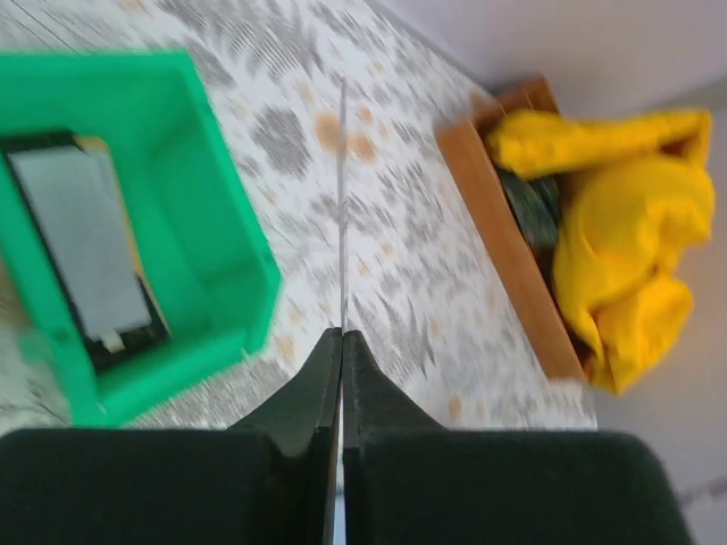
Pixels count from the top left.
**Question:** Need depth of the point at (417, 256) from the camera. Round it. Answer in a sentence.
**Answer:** Its depth is about 50 cm.

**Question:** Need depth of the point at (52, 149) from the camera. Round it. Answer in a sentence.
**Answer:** Its depth is about 27 cm.

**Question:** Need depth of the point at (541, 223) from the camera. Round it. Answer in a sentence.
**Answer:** Its depth is about 56 cm.

